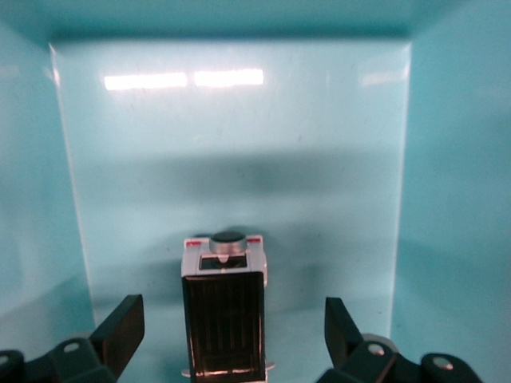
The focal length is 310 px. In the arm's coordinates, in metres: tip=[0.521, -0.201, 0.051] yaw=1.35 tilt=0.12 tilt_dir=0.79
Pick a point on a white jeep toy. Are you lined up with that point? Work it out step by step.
White jeep toy: pixel (225, 318)
Spot straight below the gripper: (237, 305)
Error right in the picture ~ -0.007 m
Error up in the picture ~ -0.007 m
Picture right, in the arm's axes = (cos(yaw), sin(yaw)) = (cos(1.35), sin(1.35)) = (0.219, 0.976)
Picture up, in the arm's axes = (-sin(yaw), cos(yaw)) = (-0.976, 0.219)
Move = error right * picture right + error up * picture up = -0.007 * (0.219, 0.976) + (-0.007) * (-0.976, 0.219) = (0.005, -0.008) m
Target = tip + move = (0.521, -0.201) + (0.005, -0.008) = (0.526, -0.209) m
Length of the move = sqrt(0.005**2 + (-0.008)**2) = 0.009 m
Lined up (within 0.02 m)? 0.009 < 0.02, so yes
